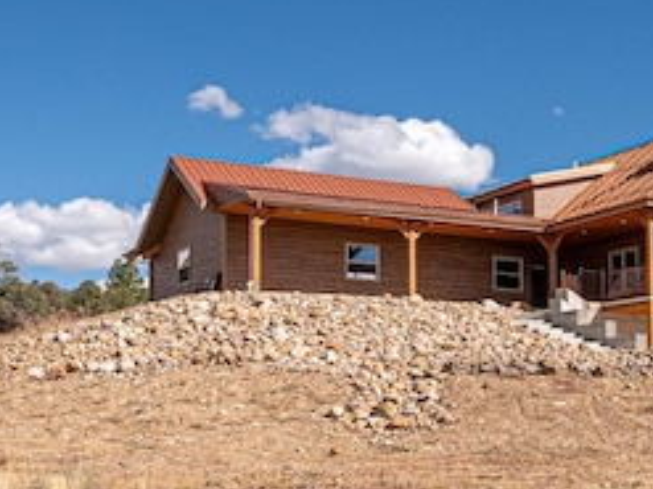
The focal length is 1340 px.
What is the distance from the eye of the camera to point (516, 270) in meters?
35.2

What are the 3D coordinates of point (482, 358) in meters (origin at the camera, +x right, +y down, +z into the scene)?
(2.77, 2.01, 23.86)

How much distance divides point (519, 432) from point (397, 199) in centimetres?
1696

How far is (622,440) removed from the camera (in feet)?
59.8

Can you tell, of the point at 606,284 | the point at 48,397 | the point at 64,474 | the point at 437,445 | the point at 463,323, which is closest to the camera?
the point at 64,474

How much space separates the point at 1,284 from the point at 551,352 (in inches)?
1736

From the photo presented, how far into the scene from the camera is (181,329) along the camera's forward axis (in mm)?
25806

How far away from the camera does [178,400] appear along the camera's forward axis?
68.6 ft

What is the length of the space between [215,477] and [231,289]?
55.4 feet

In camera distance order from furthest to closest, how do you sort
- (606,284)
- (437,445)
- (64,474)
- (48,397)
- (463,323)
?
(606,284)
(463,323)
(48,397)
(437,445)
(64,474)

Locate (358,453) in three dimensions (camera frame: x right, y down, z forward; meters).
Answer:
(0.42, 2.64, 17.30)

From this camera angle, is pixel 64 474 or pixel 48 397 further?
pixel 48 397

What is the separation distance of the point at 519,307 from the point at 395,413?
13.1 metres

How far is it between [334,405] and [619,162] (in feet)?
66.5

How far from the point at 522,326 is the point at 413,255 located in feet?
12.4

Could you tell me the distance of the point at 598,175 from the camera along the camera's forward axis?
1474 inches

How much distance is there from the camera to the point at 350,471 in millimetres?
15347

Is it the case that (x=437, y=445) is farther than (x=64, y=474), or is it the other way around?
(x=437, y=445)

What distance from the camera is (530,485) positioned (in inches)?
543

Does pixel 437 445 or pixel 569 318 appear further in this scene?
pixel 569 318

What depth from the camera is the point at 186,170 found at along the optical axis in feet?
115

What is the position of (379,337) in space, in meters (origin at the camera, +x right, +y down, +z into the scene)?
(1.01, 1.73, 25.47)

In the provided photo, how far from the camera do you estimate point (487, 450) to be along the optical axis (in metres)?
17.4
